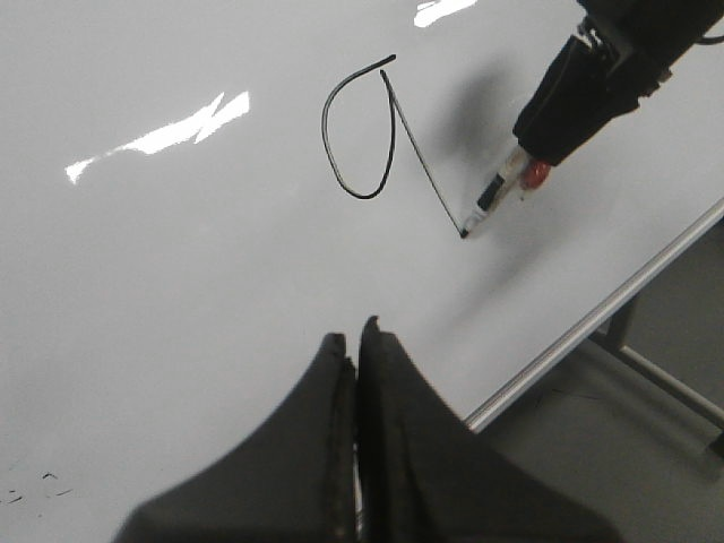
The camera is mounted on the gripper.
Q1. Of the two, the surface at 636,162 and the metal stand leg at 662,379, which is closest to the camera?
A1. The surface at 636,162

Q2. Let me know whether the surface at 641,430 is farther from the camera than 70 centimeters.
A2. Yes

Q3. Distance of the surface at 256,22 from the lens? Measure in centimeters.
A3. Around 35.8 centimeters

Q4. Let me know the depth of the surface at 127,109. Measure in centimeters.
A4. Around 32.6 centimeters

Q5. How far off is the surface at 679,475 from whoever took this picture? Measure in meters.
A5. Around 1.191 meters

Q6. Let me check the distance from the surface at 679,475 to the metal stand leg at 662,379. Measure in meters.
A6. Around 0.213 meters

